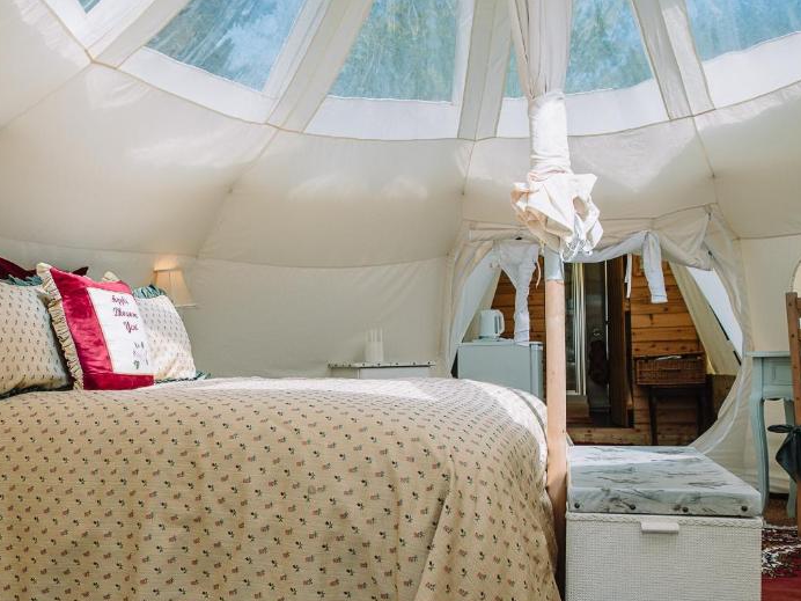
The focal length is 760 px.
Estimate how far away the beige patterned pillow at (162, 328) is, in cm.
310.9
